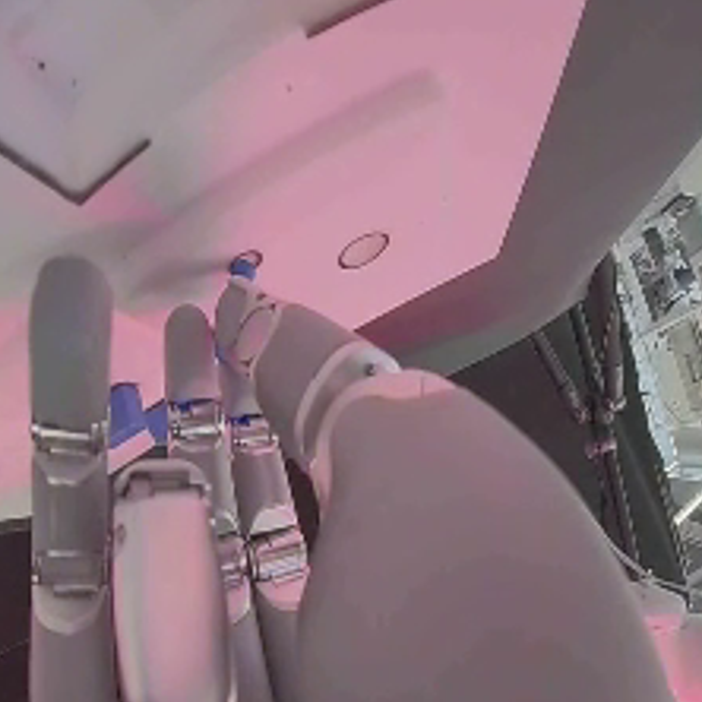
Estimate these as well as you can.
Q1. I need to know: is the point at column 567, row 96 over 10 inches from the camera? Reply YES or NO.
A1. NO.

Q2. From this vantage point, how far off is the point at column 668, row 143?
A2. 8.0 inches.

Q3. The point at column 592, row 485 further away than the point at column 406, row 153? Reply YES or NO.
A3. YES.

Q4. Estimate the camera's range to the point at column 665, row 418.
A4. 124.9 inches.

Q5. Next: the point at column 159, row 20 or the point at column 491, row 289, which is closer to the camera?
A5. The point at column 159, row 20.

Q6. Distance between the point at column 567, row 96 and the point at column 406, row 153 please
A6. 2.6 inches.

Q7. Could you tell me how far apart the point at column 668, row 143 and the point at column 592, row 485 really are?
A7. 21.8 inches.

